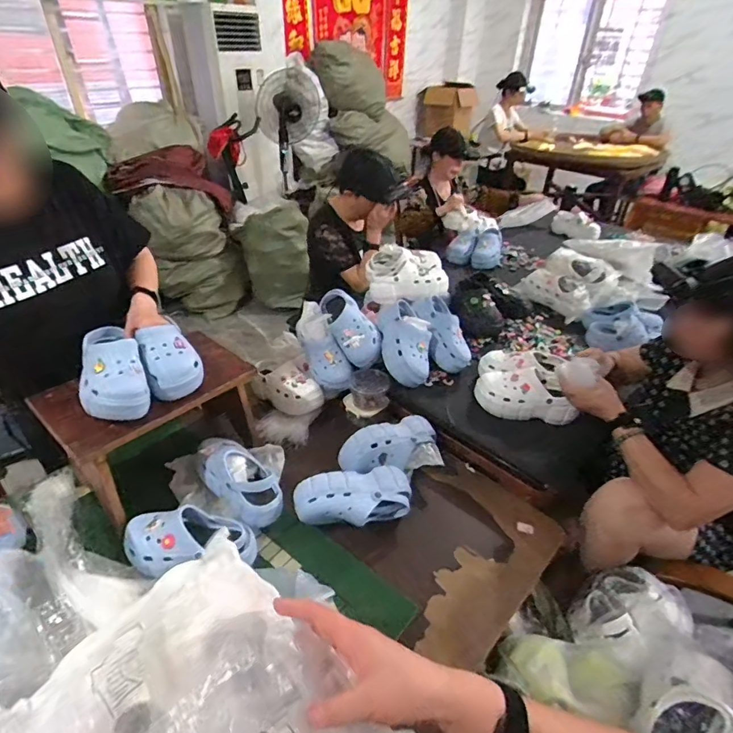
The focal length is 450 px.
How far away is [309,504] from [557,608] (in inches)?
26.74

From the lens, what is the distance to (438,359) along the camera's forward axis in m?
1.353

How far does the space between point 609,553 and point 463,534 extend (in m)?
0.398

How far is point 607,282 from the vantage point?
1.755 meters

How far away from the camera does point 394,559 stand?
3.178ft

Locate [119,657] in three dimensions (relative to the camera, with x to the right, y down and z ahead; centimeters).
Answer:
(-22.7, 26.7, 40.9)

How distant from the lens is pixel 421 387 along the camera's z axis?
134.9 cm

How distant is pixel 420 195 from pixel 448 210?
8.03 inches

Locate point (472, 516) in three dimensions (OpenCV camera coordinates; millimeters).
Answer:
(255, 360, 1071)

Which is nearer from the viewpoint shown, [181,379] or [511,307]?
[181,379]

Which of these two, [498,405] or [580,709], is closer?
[580,709]

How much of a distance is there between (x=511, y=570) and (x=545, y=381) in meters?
0.520

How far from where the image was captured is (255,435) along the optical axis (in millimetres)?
1173

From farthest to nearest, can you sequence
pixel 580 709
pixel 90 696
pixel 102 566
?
pixel 102 566, pixel 580 709, pixel 90 696

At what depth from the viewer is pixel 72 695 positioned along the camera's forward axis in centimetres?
35.5

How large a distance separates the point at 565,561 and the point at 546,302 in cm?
110.4

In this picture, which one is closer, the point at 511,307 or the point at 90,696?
the point at 90,696

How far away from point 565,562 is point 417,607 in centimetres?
47.5

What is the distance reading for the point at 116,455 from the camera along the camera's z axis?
3.990ft

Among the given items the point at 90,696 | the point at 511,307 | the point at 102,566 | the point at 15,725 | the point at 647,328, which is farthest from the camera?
the point at 511,307

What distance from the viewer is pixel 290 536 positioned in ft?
3.324

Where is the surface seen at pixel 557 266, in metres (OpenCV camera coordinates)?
(0.808, -0.425, 1.888)

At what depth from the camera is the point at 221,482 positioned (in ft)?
3.313
